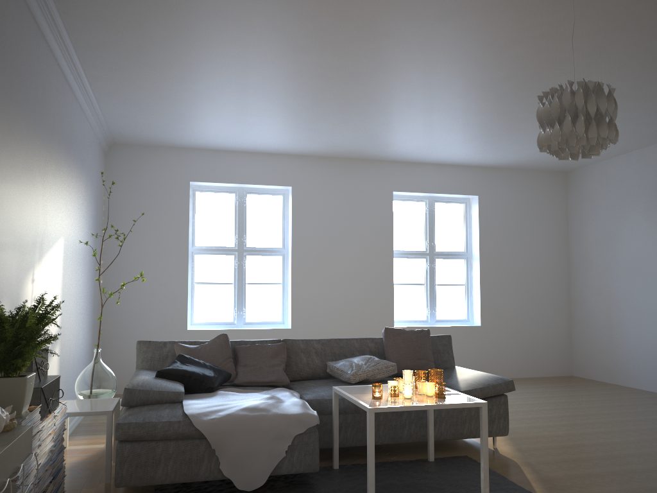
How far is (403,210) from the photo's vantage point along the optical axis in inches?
296

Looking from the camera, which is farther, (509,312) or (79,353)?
(509,312)

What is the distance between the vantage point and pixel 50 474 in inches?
109

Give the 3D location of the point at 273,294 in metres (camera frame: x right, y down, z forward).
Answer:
(-0.68, 0.48, 7.01)

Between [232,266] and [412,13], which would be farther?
[232,266]

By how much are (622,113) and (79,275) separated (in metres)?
5.18

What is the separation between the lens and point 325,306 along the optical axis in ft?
22.7

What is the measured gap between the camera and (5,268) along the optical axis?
285 centimetres

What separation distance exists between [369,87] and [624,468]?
130 inches

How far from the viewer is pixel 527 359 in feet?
24.8

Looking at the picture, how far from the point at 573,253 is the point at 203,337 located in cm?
502

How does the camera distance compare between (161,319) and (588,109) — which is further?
(161,319)

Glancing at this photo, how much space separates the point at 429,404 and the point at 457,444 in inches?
53.0

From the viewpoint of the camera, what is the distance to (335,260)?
698cm

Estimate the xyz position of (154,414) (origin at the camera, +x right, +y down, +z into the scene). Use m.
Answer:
(-0.94, 0.86, 3.09)

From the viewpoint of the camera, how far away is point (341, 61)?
13.7 ft

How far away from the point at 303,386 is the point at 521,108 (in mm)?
3197

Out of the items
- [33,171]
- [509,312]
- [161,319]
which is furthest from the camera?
[509,312]

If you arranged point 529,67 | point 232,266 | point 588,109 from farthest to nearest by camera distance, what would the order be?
point 232,266
point 529,67
point 588,109

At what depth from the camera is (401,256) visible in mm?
7447

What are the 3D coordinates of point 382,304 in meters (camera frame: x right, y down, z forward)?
(0.67, 0.61, 7.09)

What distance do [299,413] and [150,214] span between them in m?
4.01

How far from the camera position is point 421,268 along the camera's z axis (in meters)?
7.53
